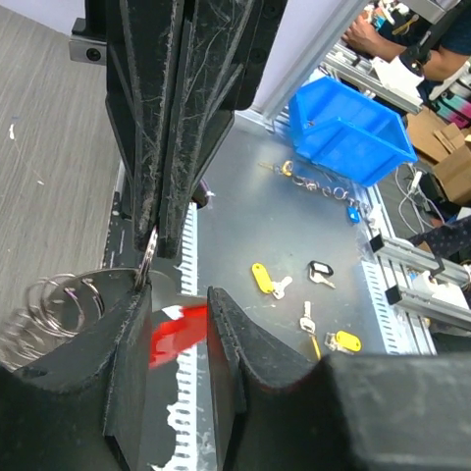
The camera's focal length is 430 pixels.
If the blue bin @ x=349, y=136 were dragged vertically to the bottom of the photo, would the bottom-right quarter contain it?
yes

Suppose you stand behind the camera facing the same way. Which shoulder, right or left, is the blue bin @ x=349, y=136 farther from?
left

